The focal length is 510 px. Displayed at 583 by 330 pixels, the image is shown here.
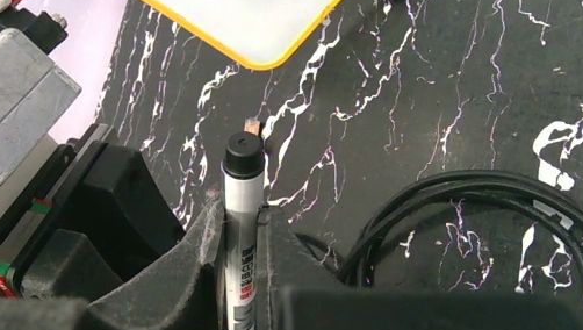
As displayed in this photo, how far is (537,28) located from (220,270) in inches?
9.94

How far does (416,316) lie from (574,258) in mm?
241

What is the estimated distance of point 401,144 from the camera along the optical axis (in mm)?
322

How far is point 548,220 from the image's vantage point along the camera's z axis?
0.249 metres

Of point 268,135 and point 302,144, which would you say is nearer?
point 302,144

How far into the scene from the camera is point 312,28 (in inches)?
14.67

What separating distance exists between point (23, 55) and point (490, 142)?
239 mm

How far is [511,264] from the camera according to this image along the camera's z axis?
26.1cm

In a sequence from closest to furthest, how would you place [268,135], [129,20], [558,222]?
[558,222], [268,135], [129,20]

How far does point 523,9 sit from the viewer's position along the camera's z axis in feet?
0.931

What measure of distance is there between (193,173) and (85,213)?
0.305 m

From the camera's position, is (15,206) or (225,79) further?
(225,79)

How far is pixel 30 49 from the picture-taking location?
0.399 feet

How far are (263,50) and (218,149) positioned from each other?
11.1 cm

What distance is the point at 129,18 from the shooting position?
65.1cm

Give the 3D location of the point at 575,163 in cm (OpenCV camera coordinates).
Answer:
(13.8, -0.1, 25.0)

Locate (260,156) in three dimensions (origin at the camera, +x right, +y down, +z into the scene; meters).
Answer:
(-0.008, -0.002, 0.122)

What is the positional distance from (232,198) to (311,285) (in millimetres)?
45

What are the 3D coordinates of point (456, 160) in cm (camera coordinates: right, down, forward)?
(9.5, -0.2, 29.3)

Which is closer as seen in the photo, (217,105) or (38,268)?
(38,268)

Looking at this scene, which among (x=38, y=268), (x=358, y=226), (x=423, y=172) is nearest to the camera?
(x=38, y=268)

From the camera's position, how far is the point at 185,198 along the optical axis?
0.475 m

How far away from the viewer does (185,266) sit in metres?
0.094
